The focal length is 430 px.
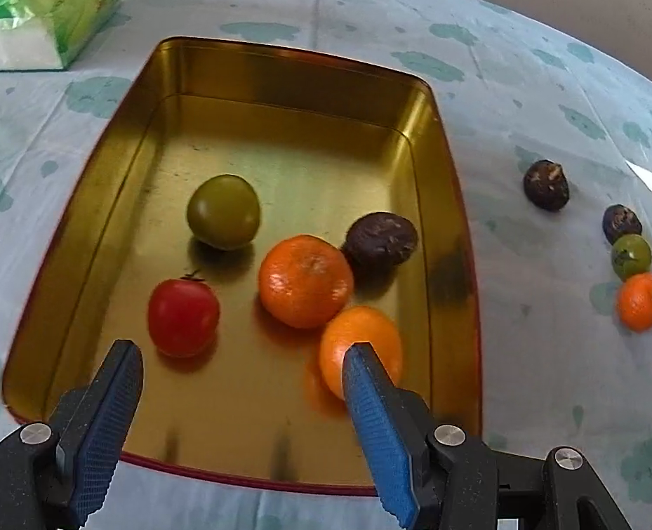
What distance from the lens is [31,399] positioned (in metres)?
0.136

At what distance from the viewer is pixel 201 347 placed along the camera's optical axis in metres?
0.175

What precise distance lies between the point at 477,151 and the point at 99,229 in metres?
0.268

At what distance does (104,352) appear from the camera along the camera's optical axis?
0.175 m

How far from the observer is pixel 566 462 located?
7.3cm

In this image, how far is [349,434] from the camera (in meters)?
0.185

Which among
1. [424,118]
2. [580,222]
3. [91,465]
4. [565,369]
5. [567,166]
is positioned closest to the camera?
[91,465]

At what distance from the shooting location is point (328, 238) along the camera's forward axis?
0.237 metres

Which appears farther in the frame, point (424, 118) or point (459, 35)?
point (459, 35)

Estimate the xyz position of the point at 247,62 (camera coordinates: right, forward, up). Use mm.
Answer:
(-46, 250, 129)

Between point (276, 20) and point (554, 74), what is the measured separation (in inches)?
13.33

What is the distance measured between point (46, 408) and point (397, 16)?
470mm

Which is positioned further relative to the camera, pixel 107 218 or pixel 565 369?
pixel 565 369

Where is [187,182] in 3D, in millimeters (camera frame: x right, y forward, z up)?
(-79, 235, 47)

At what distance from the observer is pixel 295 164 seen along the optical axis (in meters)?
0.259

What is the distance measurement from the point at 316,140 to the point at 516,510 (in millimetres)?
244

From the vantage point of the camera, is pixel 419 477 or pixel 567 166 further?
pixel 567 166

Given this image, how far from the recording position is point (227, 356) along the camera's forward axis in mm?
190

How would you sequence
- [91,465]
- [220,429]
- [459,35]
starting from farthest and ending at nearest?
1. [459,35]
2. [220,429]
3. [91,465]

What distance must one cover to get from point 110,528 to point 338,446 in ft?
0.344

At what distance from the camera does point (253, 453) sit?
0.560 feet

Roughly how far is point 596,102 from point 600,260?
275 millimetres

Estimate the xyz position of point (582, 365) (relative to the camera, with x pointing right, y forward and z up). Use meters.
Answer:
(0.165, 0.233, -0.064)
